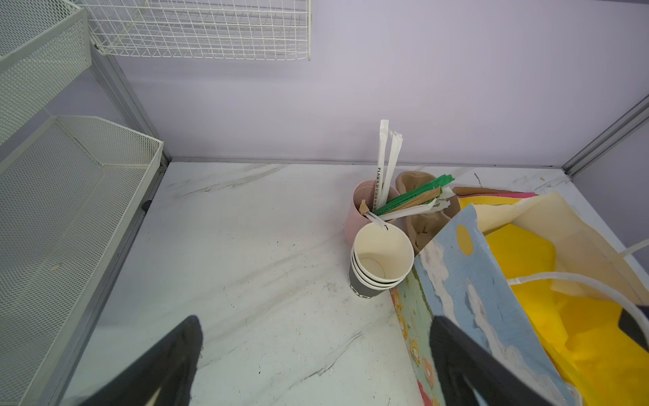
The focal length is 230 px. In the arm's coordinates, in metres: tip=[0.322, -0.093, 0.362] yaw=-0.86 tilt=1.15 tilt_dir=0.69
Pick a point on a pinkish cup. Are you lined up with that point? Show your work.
Pinkish cup: at (363, 192)
Going straight down, the gripper lands at: (303, 382)
Error right in the picture ≈ 0.111 m
Error up in the picture ≈ 0.281 m
Picture right, in the arm's axes = (cos(yaw), sin(yaw)) = (cos(-0.86), sin(-0.86)) = (0.652, -0.758)
Picture up, in the arm's axes = (-sin(yaw), cos(yaw)) = (0.758, 0.652)
Move = error right × picture right + error up × picture up = 0.111 × (0.652, -0.758) + 0.281 × (0.758, 0.652) = (0.285, 0.099) m
New position = tip + move = (0.322, -0.093) + (0.285, 0.099) = (0.607, 0.006) m
Distance to move = √(0.285² + 0.099²) = 0.302 m
Lined up (within 0.02 m)? 0.302 ≥ 0.02, so no
